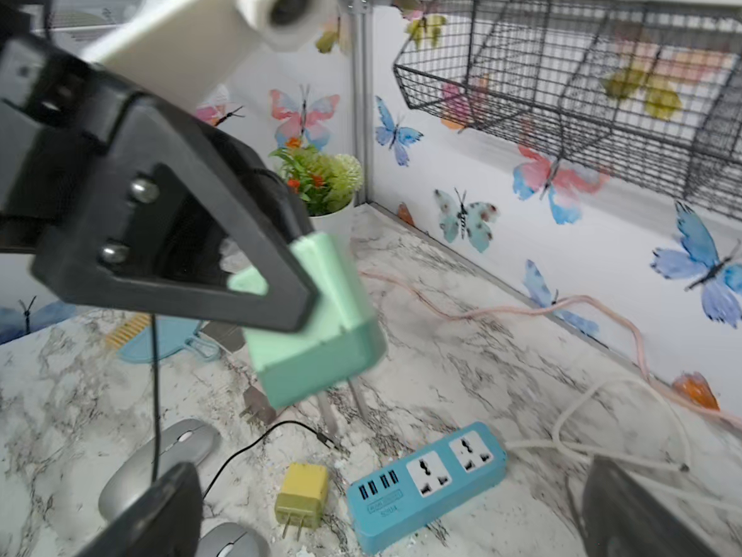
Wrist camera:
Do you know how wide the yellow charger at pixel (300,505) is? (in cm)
4.5 cm
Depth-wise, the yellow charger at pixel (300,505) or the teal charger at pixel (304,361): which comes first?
the teal charger
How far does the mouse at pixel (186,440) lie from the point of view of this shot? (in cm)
44.0 cm
